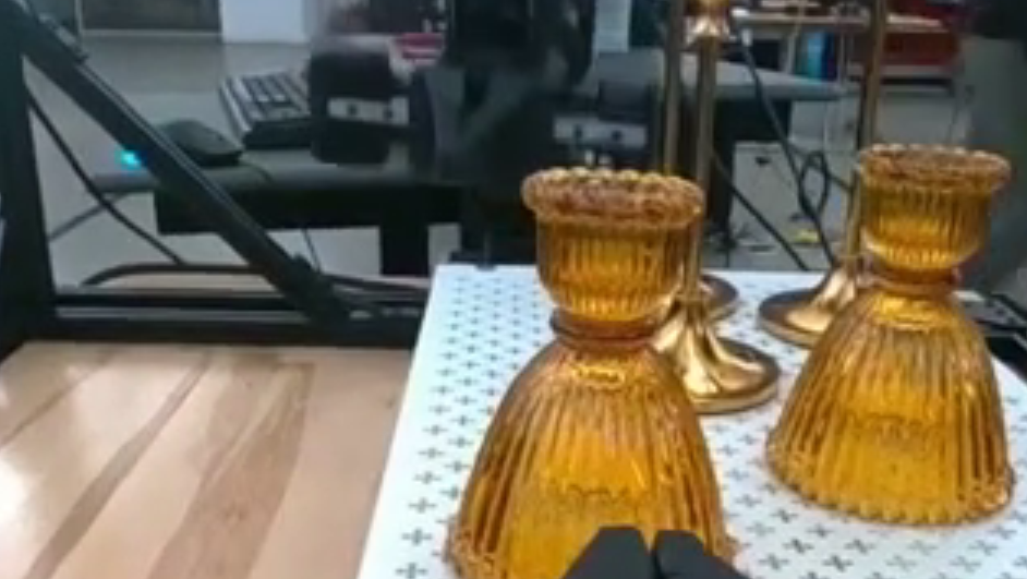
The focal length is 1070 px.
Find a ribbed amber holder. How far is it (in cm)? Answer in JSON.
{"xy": [884, 449], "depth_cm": 27.0}
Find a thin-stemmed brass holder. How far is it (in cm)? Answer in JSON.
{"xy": [724, 371], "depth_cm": 35.7}
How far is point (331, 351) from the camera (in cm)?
76.8
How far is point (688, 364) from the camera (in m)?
0.355
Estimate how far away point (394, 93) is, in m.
0.565
